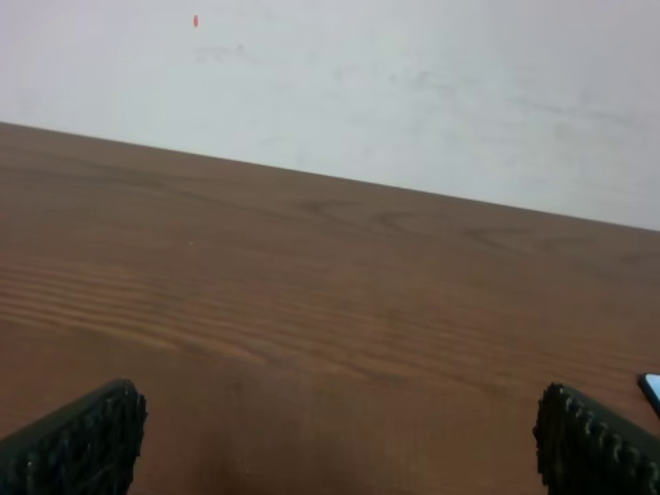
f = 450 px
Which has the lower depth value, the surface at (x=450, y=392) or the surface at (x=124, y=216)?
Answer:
The surface at (x=450, y=392).
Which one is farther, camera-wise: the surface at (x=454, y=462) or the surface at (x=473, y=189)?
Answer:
The surface at (x=473, y=189).
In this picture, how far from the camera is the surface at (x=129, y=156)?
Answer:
56.7 centimetres.
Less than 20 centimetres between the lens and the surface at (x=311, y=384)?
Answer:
No.
